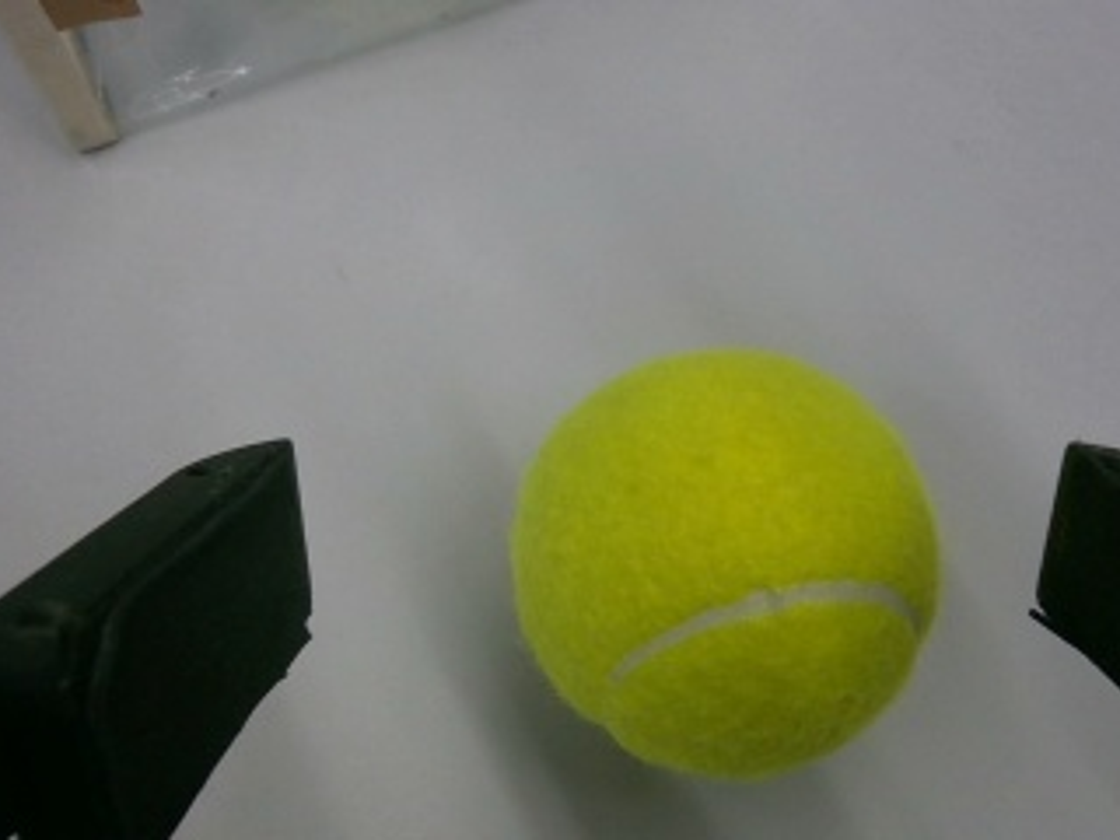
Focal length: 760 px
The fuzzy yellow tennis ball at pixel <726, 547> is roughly 59 millimetres across.
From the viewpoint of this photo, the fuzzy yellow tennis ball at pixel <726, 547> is 92 millimetres away.
